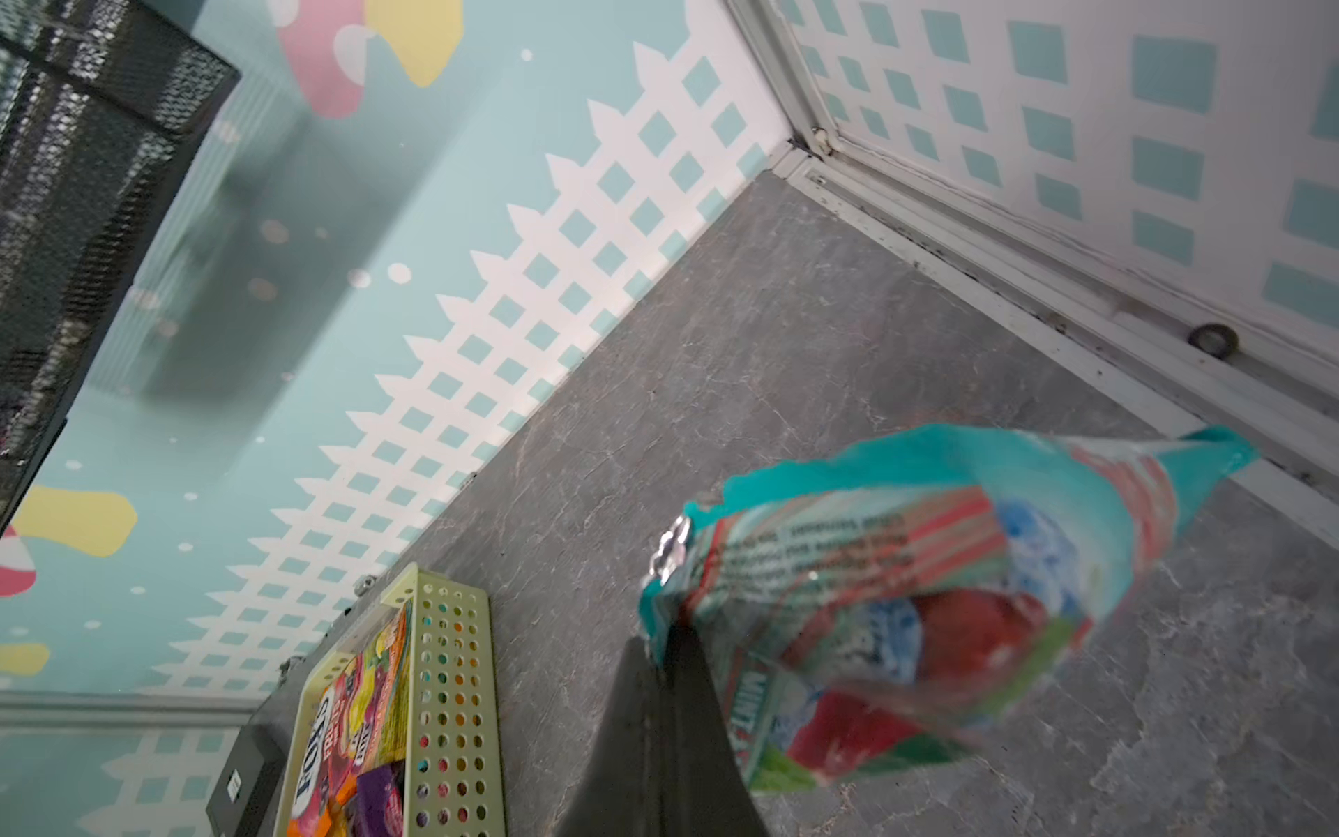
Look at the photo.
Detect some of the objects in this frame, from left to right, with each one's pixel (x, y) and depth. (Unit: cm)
- black box: [238, 804], 61.8 cm
- purple candy wrapper: [379, 799], 33.3 cm
- light green plastic basket: [453, 788], 34.0 cm

